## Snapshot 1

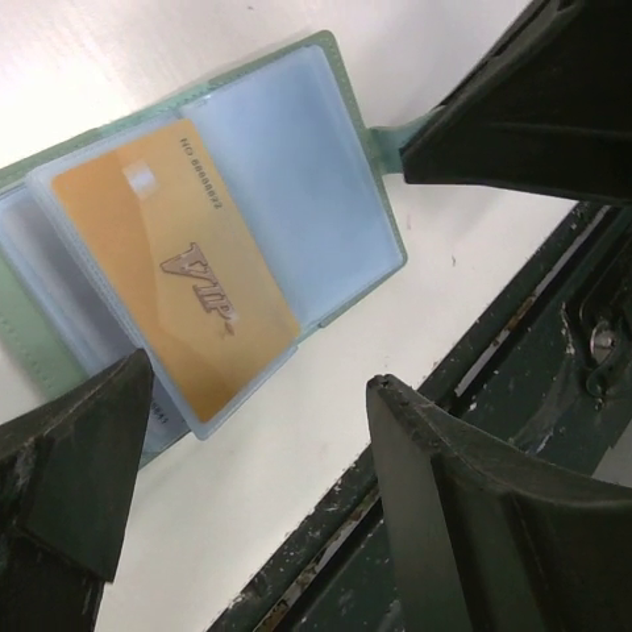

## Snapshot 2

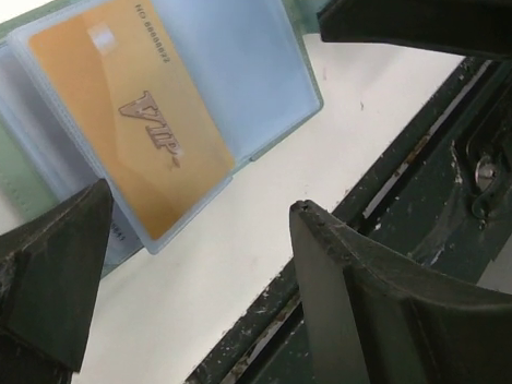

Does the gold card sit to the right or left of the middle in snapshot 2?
left
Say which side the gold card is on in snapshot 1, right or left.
left
